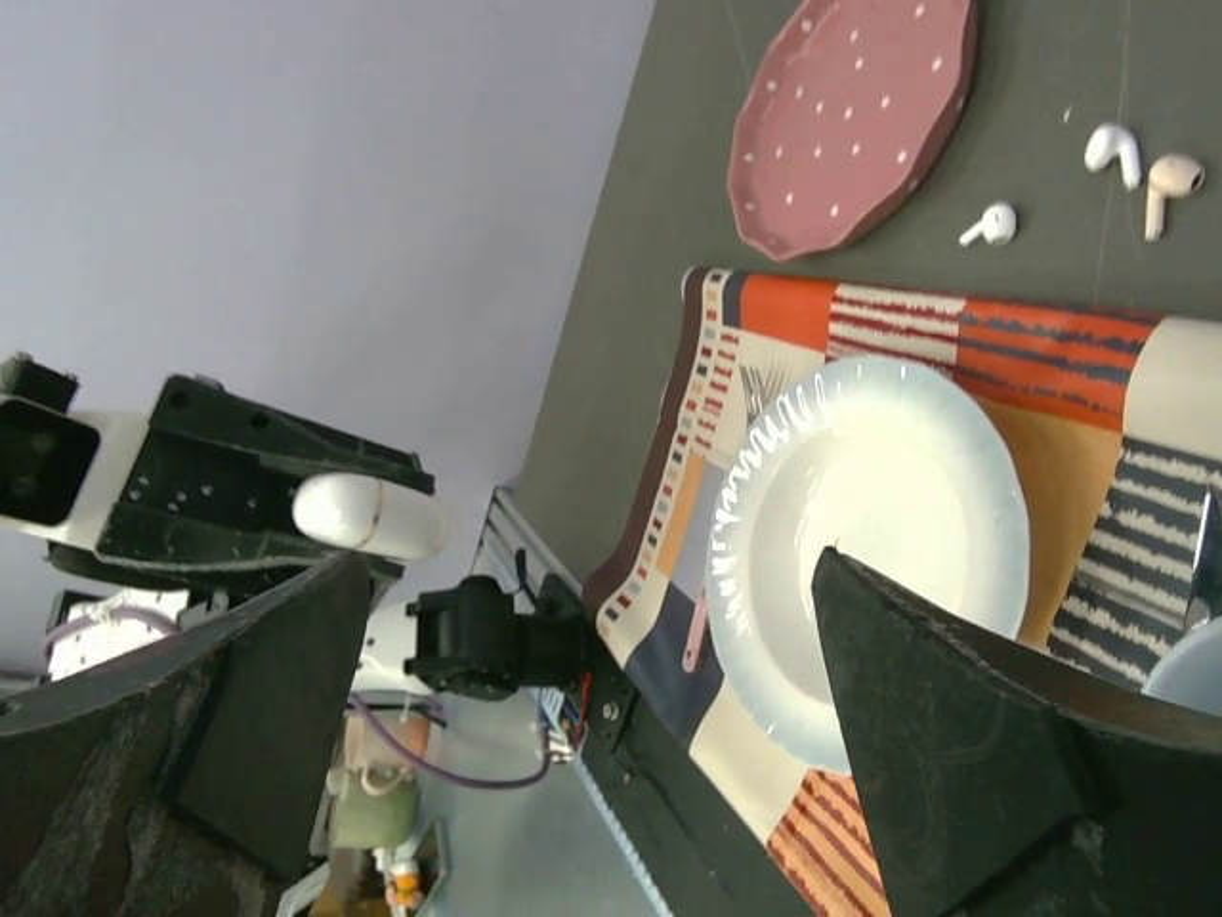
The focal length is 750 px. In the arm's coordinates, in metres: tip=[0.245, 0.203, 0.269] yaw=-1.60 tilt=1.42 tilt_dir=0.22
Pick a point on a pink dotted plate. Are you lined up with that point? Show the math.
Pink dotted plate: pixel (854, 104)
Going straight down, the gripper lands at: (1187, 664)
Gap right in the picture ≈ -0.082 m
Gap up in the picture ≈ 0.352 m
Picture right, in the arm's axes = (cos(yaw), sin(yaw)) = (cos(-1.60), sin(-1.60)) = (-0.029, -1.000)
Picture up, in the arm's axes = (-sin(yaw), cos(yaw)) = (1.000, -0.029)
Move = gap right × picture right + gap up × picture up = -0.082 × (-0.029, -1.000) + 0.352 × (1.000, -0.029) = (0.354, 0.072) m
Target = tip + move = (0.245, 0.203) + (0.354, 0.072) = (0.599, 0.275) m
Length of the move = √(0.354² + 0.072²) = 0.361 m
Lined up (within 0.02 m)? 0.361 ≥ 0.02, so no
